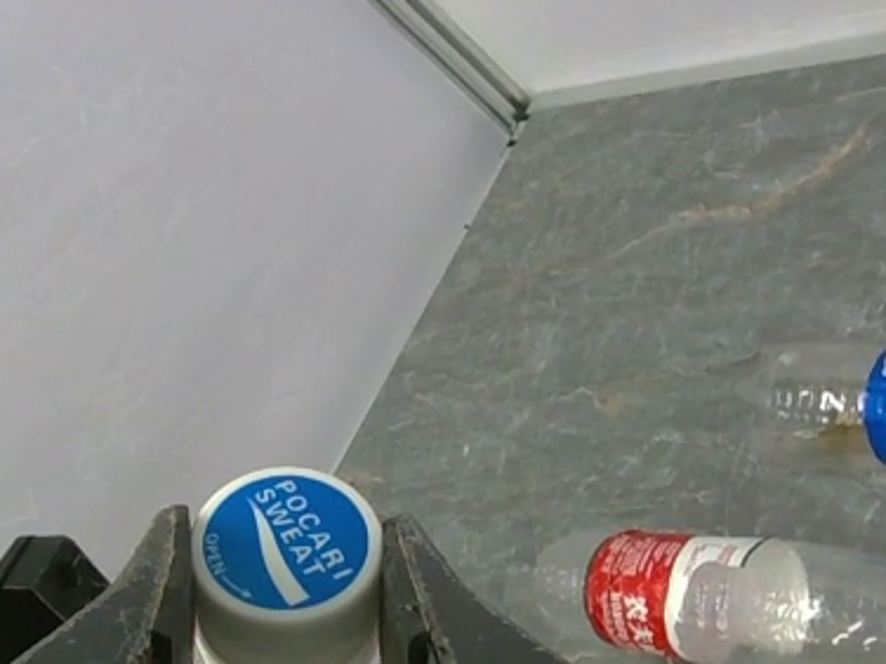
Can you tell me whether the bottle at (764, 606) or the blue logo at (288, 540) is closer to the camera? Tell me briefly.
The blue logo is nearer the lens.
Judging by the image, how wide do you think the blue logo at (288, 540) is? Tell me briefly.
It measures about 1.0 inches.
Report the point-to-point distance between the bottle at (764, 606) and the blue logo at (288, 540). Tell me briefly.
Looks like 13.7 inches.
